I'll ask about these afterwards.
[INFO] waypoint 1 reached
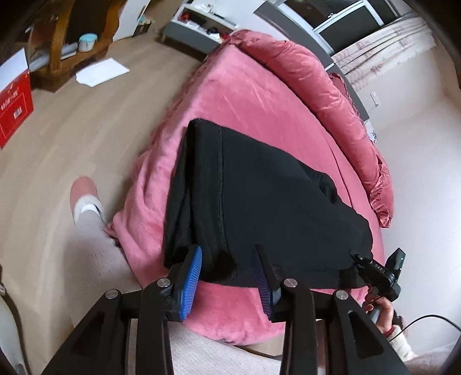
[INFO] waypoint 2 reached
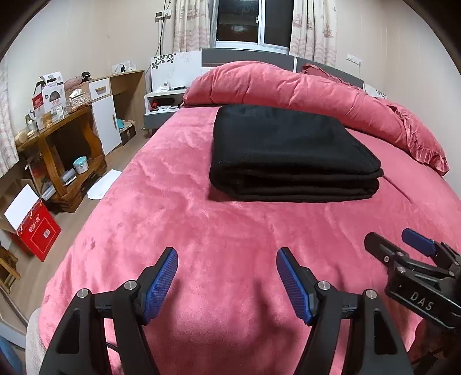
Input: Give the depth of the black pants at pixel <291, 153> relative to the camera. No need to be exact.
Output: about 218 millimetres
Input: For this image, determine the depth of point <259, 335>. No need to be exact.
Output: about 118 millimetres
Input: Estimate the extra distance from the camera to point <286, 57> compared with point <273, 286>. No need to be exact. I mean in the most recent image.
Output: about 1147 millimetres
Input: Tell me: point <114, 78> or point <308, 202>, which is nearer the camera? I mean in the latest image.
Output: point <308, 202>
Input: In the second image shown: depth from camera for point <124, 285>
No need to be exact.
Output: about 70 millimetres
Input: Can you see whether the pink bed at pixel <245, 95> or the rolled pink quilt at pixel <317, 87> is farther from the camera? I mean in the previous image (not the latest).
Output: the rolled pink quilt
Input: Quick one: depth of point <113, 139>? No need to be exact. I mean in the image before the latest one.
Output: about 590 millimetres
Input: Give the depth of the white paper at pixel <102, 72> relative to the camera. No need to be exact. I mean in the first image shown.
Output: about 637 millimetres
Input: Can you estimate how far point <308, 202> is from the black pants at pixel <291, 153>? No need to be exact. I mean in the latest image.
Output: about 83 millimetres
